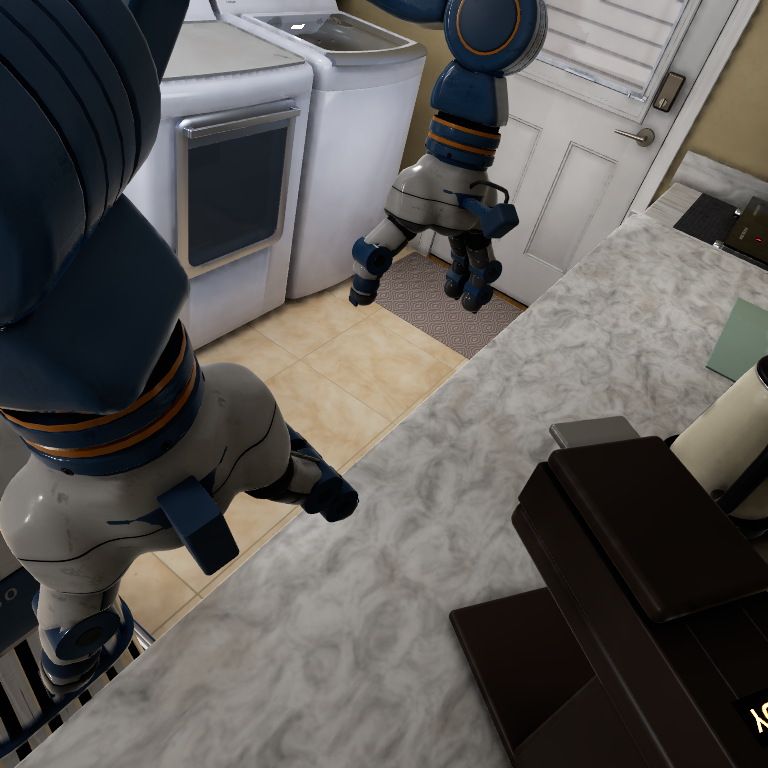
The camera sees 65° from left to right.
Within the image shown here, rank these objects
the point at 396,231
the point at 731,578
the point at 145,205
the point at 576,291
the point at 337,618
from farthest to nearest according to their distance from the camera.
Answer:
1. the point at 145,205
2. the point at 576,291
3. the point at 337,618
4. the point at 396,231
5. the point at 731,578

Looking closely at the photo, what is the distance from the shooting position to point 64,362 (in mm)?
145

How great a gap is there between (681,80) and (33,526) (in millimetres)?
2581

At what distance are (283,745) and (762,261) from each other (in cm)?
182.9

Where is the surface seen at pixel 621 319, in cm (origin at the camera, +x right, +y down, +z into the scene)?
(48.8, -13.3, 122.6)

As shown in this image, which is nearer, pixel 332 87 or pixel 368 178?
pixel 332 87

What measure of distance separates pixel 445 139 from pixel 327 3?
2.49 meters

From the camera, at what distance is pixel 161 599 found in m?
1.54

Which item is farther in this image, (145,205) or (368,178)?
(368,178)

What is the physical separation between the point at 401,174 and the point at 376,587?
0.44 meters

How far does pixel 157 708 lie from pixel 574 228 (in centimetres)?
258.3

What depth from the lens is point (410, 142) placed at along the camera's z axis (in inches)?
115.92

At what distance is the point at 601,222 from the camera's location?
259.2 cm

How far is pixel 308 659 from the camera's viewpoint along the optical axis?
0.59 metres

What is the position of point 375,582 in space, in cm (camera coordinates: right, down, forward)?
(-1.0, 22.3, 66.9)

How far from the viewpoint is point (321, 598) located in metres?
0.64

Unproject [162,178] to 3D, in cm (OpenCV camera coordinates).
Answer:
(-62.4, -57.9, 168.0)

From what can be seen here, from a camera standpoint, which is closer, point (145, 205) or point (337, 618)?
point (337, 618)

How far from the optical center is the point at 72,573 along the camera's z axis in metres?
0.21

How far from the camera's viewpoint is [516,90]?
2.55 m

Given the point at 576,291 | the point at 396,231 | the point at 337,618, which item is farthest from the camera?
the point at 576,291

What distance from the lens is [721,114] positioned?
217.0 centimetres

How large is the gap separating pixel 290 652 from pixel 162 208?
4.888ft
